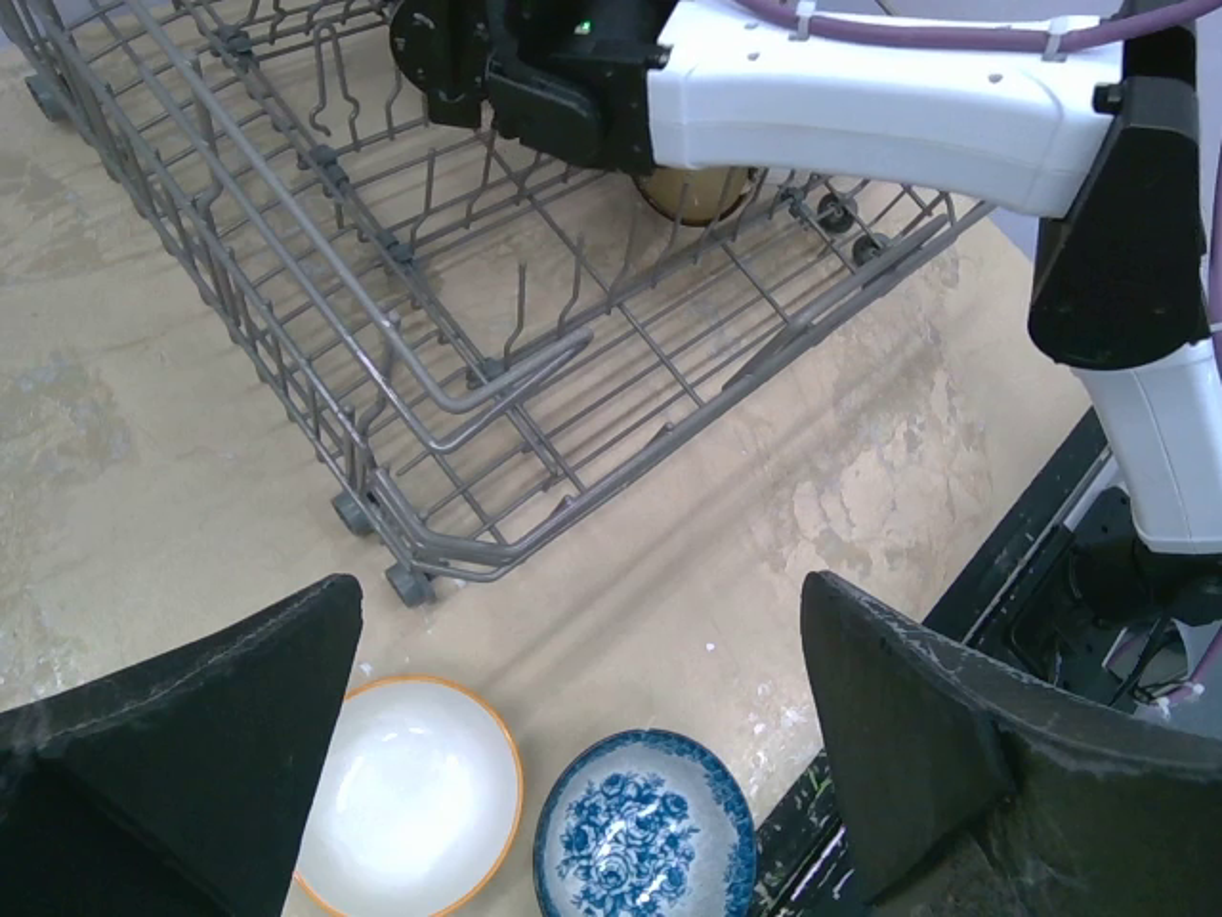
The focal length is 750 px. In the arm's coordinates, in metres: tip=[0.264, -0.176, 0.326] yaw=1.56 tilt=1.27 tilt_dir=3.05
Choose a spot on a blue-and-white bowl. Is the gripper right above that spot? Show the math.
Blue-and-white bowl: at (646, 835)
Going straight down, the gripper lands at: (460, 723)
Error right in the picture ~ 0.111 m
Error up in the picture ~ -0.055 m
Picture right, in the arm's axes = (cos(yaw), sin(yaw)) = (cos(1.56), sin(1.56)) = (0.011, 1.000)
Picture up, in the arm's axes = (-sin(yaw), cos(yaw)) = (-1.000, 0.011)
Move = error right * picture right + error up * picture up = 0.111 * (0.011, 1.000) + (-0.055) * (-1.000, 0.011) = (0.056, 0.110) m
Goal = tip + move = (0.264, -0.176) + (0.056, 0.110) = (0.320, -0.066) m
Distance to move = sqrt(0.056**2 + 0.110**2) = 0.123 m
Lined up (within 0.02 m)? 0.123 >= 0.02, so no
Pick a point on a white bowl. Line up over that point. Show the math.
White bowl: at (417, 801)
Going straight down, the gripper lands at: (460, 723)
Error right in the picture ~ -0.018 m
Error up in the picture ~ -0.038 m
Picture right, in the arm's axes = (cos(yaw), sin(yaw)) = (cos(1.56), sin(1.56)) = (0.011, 1.000)
Picture up, in the arm's axes = (-sin(yaw), cos(yaw)) = (-1.000, 0.011)
Move = error right * picture right + error up * picture up = -0.018 * (0.011, 1.000) + (-0.038) * (-1.000, 0.011) = (0.038, -0.018) m
Goal = tip + move = (0.264, -0.176) + (0.038, -0.018) = (0.302, -0.194) m
Distance to move = sqrt(0.038**2 + (-0.018)**2) = 0.042 m
Lined up already (within 0.02 m)? 0.042 >= 0.02, so no
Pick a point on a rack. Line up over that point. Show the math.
Rack: at (489, 339)
Going straight down, the gripper lands at: (460, 723)
Error right in the picture ~ -0.001 m
Error up in the picture ~ 0.251 m
Picture right, in the arm's axes = (cos(yaw), sin(yaw)) = (cos(1.56), sin(1.56)) = (0.011, 1.000)
Picture up, in the arm's axes = (-sin(yaw), cos(yaw)) = (-1.000, 0.011)
Move = error right * picture right + error up * picture up = -0.001 * (0.011, 1.000) + 0.251 * (-1.000, 0.011) = (-0.251, 0.002) m
Goal = tip + move = (0.264, -0.176) + (-0.251, 0.002) = (0.013, -0.174) m
Distance to move = sqrt((-0.251)**2 + 0.002**2) = 0.251 m
Lined up already (within 0.02 m)? 0.251 >= 0.02, so no
